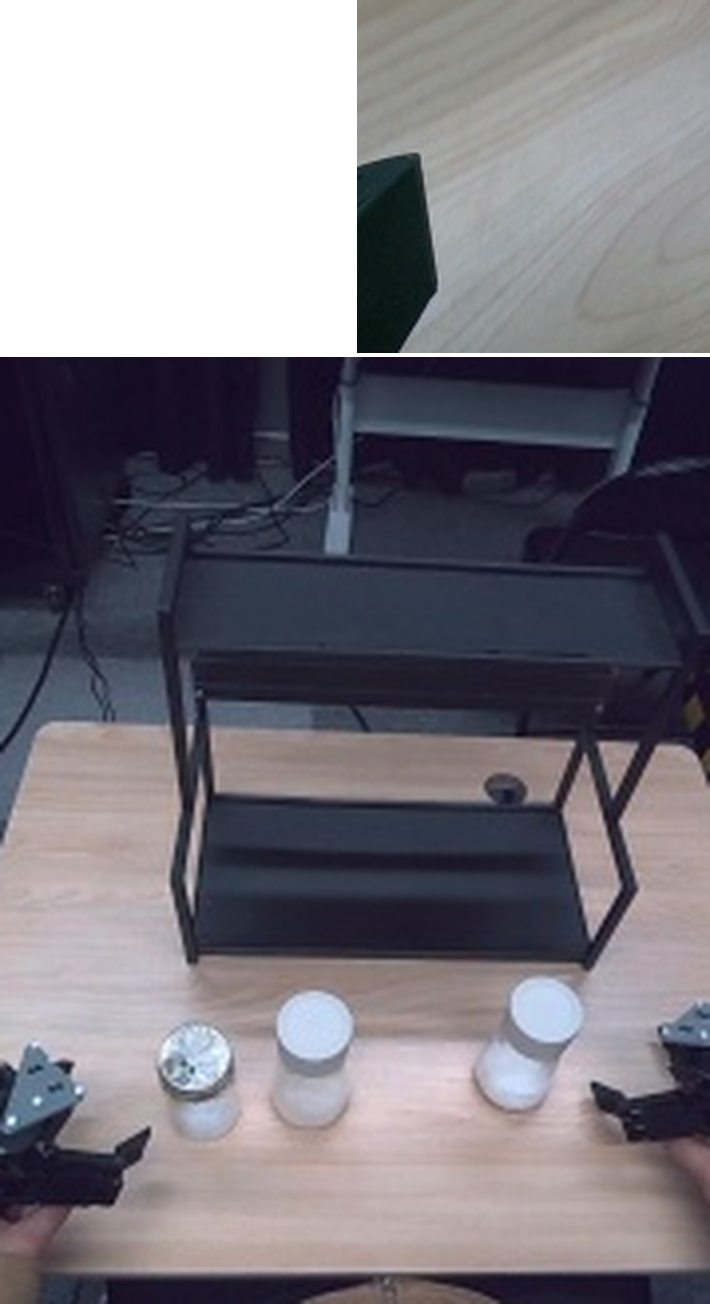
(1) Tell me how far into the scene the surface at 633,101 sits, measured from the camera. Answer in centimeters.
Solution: The surface at 633,101 sits about 24.7 cm away.
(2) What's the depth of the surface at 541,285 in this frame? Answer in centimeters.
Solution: It's roughly 21.7 cm from the lens.
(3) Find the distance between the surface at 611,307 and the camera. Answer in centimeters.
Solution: Depth: 20.9 cm.
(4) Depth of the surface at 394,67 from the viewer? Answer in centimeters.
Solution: The surface at 394,67 sits about 27.2 cm away.
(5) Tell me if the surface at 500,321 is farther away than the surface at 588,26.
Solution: nope
